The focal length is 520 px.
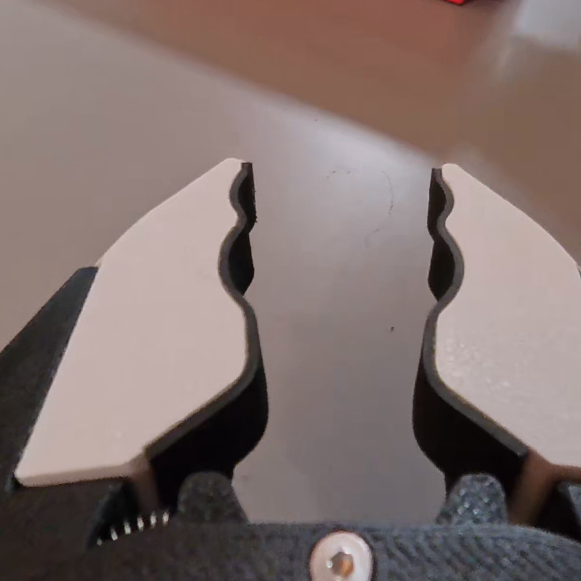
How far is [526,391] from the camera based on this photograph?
7.0 cm

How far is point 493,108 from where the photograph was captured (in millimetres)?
258

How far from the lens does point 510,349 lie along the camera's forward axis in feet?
0.249

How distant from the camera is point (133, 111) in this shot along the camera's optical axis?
0.816 feet

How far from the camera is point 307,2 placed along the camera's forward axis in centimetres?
29.7

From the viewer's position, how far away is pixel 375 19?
29.3 centimetres

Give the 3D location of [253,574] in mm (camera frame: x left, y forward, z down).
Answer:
(3, 55, 26)

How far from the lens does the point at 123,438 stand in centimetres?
7.2

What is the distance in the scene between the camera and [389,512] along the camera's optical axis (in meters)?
0.170

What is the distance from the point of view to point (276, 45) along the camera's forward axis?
276 mm
